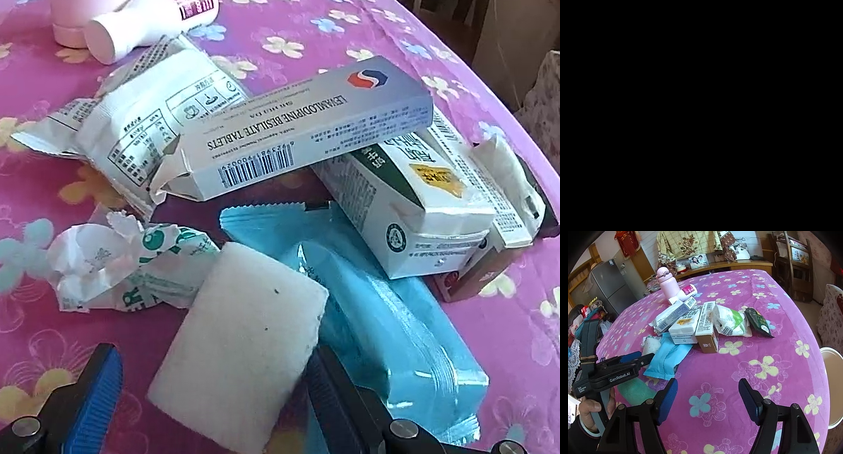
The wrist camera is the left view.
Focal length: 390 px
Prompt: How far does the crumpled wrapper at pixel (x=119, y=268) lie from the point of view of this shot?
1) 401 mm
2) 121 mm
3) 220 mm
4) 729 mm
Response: 2)

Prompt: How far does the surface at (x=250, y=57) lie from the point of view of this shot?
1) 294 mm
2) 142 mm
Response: 1)

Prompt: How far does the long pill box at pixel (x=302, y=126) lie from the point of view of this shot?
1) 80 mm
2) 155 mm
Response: 2)

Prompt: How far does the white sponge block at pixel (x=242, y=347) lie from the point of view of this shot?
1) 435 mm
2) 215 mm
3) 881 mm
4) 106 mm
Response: 4)

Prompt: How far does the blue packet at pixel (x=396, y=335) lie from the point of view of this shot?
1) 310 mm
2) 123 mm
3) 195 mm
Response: 2)

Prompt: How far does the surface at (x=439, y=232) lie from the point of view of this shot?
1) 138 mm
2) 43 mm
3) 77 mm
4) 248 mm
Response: 1)

